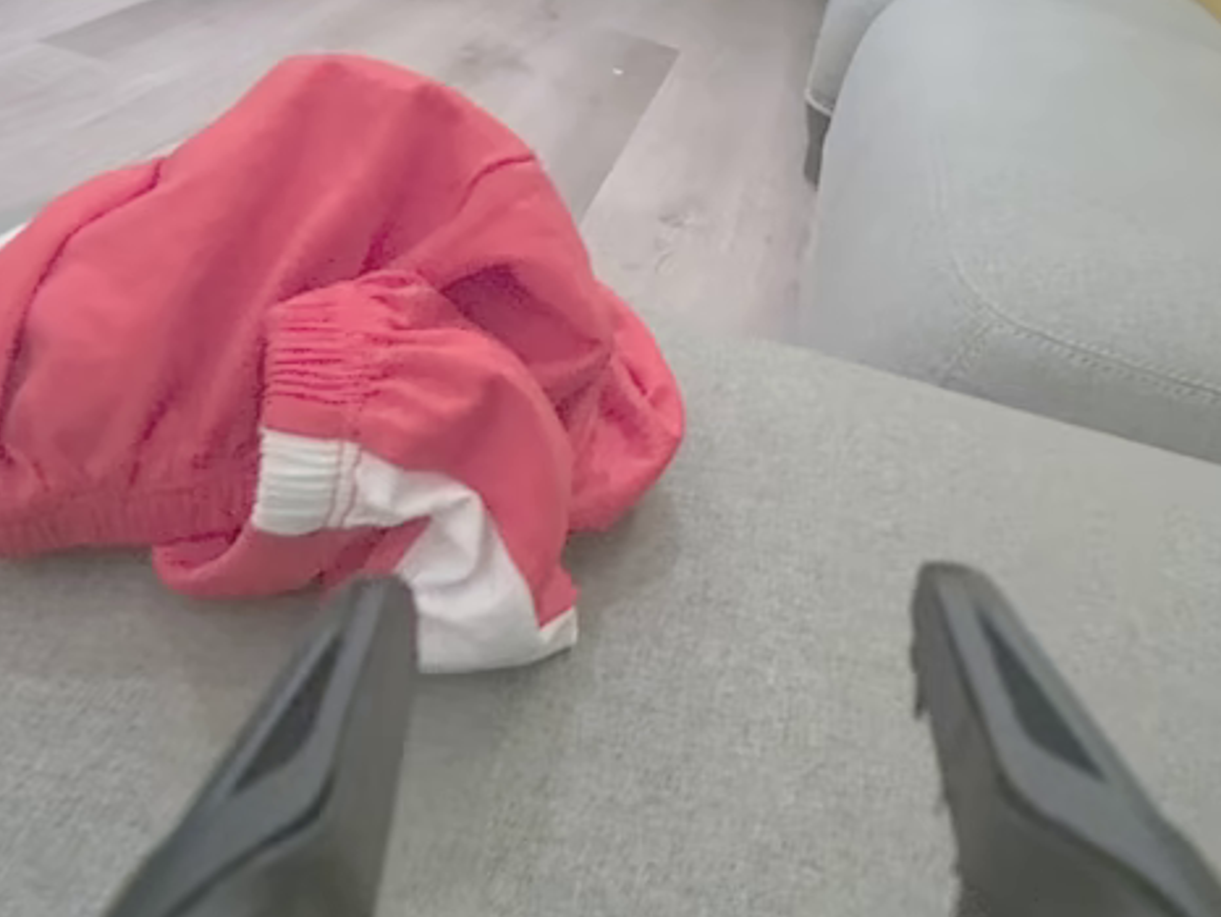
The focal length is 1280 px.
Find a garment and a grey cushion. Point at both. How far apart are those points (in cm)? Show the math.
Garment: at (289, 368), depth ~ 22.0 cm
Grey cushion: at (1127, 250), depth ~ 73.6 cm
Difference across the image ~ 35.7 cm
Depth difference = 73.6 - 22.0 = 51.6 cm
Straight-line distance = sqrt(difference across the image**2 + depth difference**2) = sqrt(35.7**2 + 51.6**2) = 62.7 cm
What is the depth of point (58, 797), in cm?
22.7
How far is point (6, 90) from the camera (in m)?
1.454
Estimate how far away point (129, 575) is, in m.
0.276
